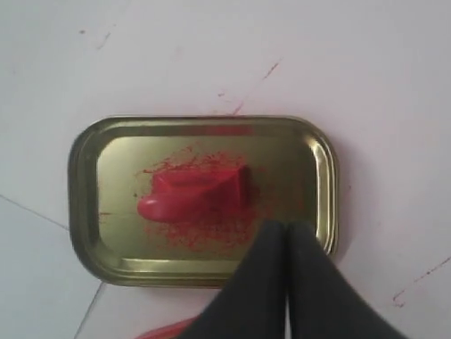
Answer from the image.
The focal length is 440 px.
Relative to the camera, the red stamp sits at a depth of 221 mm.
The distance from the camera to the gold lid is 216 mm.
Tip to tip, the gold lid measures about 140 mm.
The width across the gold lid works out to 86 mm.
